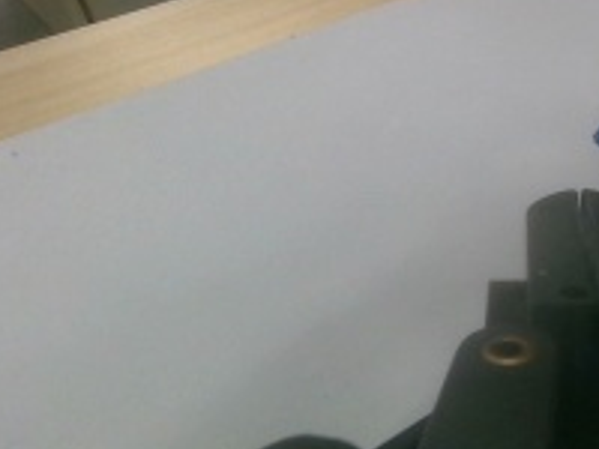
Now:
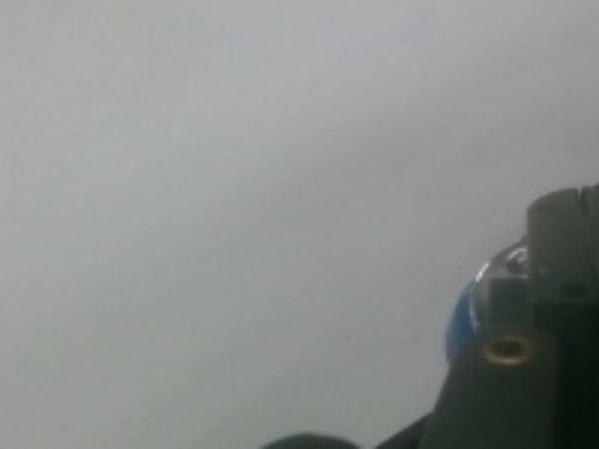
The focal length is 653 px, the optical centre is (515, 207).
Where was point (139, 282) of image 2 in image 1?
[188, 381]
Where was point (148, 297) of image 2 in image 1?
[195, 395]
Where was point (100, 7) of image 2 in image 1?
[161, 126]
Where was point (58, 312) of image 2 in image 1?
[120, 406]
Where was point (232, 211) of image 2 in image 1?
[268, 318]
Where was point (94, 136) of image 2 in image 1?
[153, 246]
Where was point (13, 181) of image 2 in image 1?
[85, 285]
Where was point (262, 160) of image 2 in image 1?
[294, 272]
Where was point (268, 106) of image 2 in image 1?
[301, 223]
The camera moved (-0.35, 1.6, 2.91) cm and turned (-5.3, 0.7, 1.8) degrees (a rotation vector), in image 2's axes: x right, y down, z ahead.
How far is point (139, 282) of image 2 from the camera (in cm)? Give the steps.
Match in image 1: (188, 381)
Lens distortion: small
With the camera's turn undone = (188, 381) rotated by (5.3, -0.7, -1.8) degrees = (189, 329)
Shift in x = 189 - 139 = 50 px
Pixels from centre = 189 - 515 = -326 px
Depth = (focal length · move right - pixels from centre · move ahead) / shift = (653 · (-0.35) - (-326) · 2.91) / 50 = (-228.55 - (-948.66)) / 50 = 720.11 / 50 = 14.4 cm
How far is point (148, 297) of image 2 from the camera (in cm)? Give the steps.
Match in image 1: (195, 395)
Lens distortion: small
With the camera's turn undone = (195, 395) rotated by (5.3, -0.7, -1.8) degrees = (197, 342)
Shift in x = 197 - 148 = 49 px
Pixels from centre = 197 - 515 = -318 px
Depth = (focal length · move right - pixels from centre · move ahead) / shift = (653 · (-0.35) - (-318) · 2.91) / 49 = (-228.55 - (-925.38)) / 49 = 696.83 / 49 = 14.2 cm
